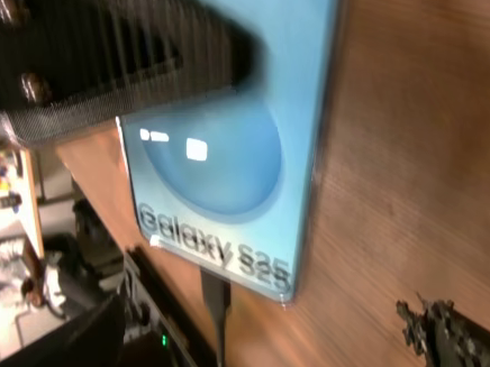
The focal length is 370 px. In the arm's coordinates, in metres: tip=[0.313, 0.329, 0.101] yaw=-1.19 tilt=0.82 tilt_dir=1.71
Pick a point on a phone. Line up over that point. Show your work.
Phone: at (221, 149)
Going straight down, the gripper lands at: (447, 217)
Gap right in the picture: about -0.024 m
Gap up in the picture: about 0.041 m
Picture right, in the arm's axes = (cos(yaw), sin(yaw)) = (cos(-1.19), sin(-1.19)) = (0.372, -0.928)
Picture up, in the arm's axes = (-sin(yaw), cos(yaw)) = (0.928, 0.372)
Move = gap right * picture right + gap up * picture up = -0.024 * (0.372, -0.928) + 0.041 * (0.928, 0.372) = (0.029, 0.038) m
Target = tip + move = (0.313, 0.329) + (0.029, 0.038) = (0.342, 0.367) m
Distance to move = sqrt(0.029^2 + 0.038^2) = 0.048 m
Already lined up (within 0.02 m)? 0.048 >= 0.02, so no
